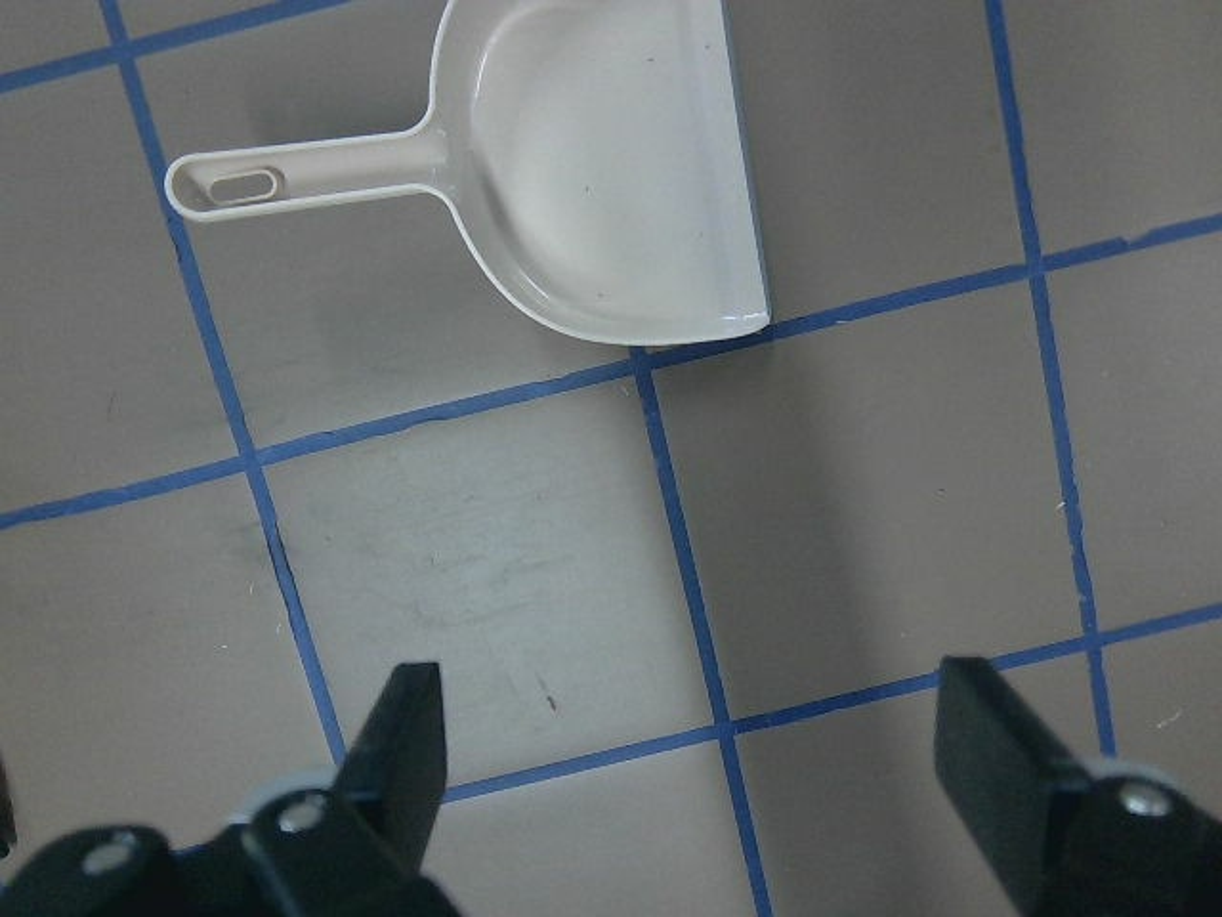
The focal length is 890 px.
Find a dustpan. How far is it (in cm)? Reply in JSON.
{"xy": [579, 134], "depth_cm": 50.3}
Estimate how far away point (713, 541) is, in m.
0.55
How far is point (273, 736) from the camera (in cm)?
55.6
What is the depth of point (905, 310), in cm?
52.6
